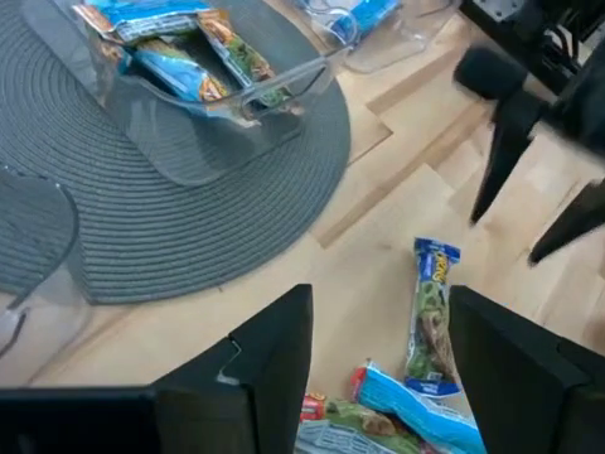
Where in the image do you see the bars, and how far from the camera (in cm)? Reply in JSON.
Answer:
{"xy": [432, 314], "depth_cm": 30.7}

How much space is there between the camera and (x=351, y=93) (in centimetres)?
42.9

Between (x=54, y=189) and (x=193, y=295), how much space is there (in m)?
0.122

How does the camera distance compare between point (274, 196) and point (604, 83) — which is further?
point (274, 196)

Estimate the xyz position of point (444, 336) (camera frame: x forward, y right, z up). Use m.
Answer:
(0.299, 0.108, -0.083)

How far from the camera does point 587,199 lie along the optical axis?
0.259 meters

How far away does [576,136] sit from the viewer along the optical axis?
23.5 cm

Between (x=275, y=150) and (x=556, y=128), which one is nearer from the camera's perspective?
(x=556, y=128)

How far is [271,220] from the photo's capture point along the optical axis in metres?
0.337

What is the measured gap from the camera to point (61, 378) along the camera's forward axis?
0.835ft

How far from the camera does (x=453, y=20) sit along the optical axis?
0.558 meters

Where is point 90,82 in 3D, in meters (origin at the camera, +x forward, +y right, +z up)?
(0.348, -0.170, 0.117)

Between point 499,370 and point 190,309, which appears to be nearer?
point 499,370

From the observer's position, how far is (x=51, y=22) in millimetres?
366

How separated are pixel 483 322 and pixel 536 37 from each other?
2.024 feet

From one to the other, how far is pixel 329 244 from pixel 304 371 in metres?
0.250

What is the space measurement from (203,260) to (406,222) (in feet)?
0.599

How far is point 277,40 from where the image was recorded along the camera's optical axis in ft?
1.417
